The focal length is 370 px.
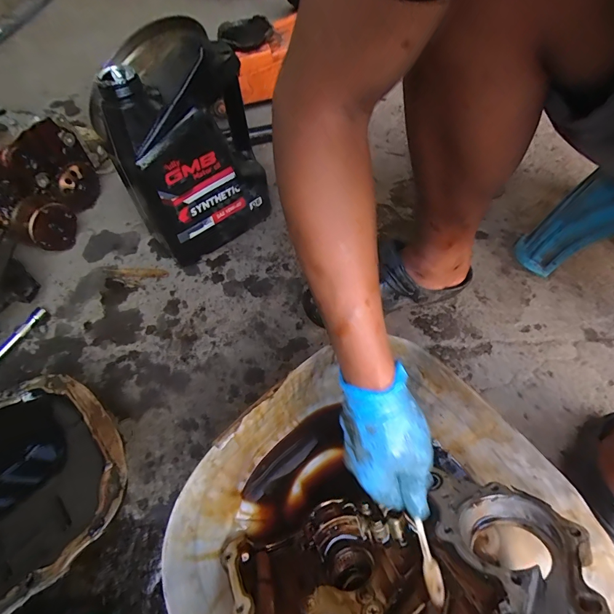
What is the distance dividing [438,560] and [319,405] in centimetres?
21.6

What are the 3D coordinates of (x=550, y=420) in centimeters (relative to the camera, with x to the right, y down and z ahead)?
(31.7, 14.8, 48.3)

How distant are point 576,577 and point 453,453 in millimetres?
191

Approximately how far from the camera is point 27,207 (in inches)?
22.91

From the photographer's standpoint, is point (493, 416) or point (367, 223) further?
point (493, 416)

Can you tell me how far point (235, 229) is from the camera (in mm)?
659

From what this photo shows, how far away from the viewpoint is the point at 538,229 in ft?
1.962

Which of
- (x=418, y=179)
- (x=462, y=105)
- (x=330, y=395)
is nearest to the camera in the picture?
(x=462, y=105)

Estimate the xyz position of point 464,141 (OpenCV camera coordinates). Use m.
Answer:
(0.130, -0.137, 0.308)

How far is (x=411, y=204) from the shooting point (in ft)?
2.311

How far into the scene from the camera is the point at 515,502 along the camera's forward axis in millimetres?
334

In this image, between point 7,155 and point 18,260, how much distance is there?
165 millimetres

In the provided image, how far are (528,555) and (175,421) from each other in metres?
0.420

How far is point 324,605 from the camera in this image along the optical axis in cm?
31.4

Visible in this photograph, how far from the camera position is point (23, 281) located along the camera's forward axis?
1.809ft

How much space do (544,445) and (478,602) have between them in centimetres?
27.0

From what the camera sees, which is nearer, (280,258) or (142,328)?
(142,328)

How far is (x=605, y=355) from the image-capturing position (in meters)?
0.534

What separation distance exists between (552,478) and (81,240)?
2.457 ft

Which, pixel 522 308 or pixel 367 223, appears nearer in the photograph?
pixel 367 223

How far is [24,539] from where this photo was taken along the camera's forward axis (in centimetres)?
37.2

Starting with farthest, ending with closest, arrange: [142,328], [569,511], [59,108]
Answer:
1. [59,108]
2. [142,328]
3. [569,511]

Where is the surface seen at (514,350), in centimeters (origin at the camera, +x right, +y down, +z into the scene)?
(30.1, 6.4, 53.9)
